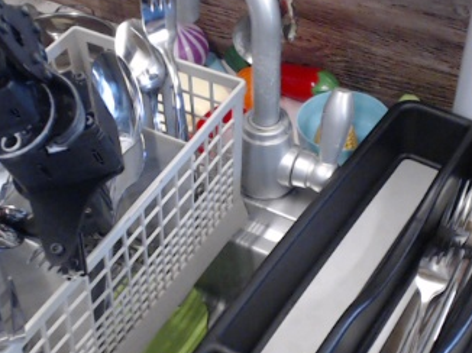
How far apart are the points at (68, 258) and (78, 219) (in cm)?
1.8
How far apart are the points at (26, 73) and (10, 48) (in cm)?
1.6
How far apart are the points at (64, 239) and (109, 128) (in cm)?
5.4
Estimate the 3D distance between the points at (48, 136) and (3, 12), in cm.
6.2
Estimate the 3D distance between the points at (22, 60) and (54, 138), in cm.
4.6
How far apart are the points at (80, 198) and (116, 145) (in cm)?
2.9
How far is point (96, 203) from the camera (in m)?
0.427
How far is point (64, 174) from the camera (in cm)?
39.6
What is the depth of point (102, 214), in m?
0.434
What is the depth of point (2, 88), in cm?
33.3
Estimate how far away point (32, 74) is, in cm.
33.8
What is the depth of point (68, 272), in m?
0.407
